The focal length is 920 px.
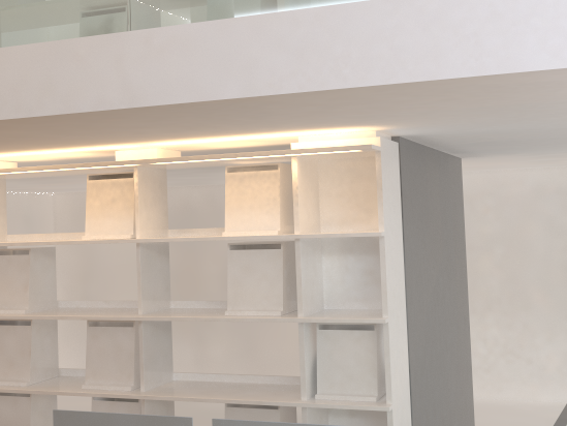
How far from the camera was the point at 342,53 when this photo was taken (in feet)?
7.84

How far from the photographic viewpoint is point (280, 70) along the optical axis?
8.02 feet

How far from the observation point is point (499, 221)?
24.6ft

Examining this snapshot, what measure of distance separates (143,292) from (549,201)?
14.4ft

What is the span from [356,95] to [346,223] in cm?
145

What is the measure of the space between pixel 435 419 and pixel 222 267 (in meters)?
4.07

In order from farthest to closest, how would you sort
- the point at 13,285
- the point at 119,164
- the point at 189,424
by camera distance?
the point at 13,285, the point at 119,164, the point at 189,424

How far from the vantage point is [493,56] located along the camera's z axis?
2269 millimetres

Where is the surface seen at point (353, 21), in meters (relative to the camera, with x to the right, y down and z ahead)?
(0.18, -0.50, 2.38)

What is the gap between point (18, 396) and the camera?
166 inches

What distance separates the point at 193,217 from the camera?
836 cm

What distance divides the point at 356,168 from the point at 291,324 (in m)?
4.31

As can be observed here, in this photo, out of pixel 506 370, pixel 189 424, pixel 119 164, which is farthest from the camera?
pixel 506 370

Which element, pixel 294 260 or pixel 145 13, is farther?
pixel 294 260

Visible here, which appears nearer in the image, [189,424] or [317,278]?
[189,424]

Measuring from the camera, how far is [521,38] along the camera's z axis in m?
2.25

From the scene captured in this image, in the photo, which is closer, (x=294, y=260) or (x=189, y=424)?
(x=189, y=424)

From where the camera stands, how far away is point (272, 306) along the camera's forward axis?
379 centimetres

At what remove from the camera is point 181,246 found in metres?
8.40

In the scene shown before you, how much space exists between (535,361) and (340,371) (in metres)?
4.15

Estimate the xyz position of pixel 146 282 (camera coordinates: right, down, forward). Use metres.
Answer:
(-0.60, 0.31, 4.00)

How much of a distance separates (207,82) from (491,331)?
551 centimetres

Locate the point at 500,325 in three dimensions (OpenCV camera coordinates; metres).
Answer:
(1.72, 0.89, 7.52)
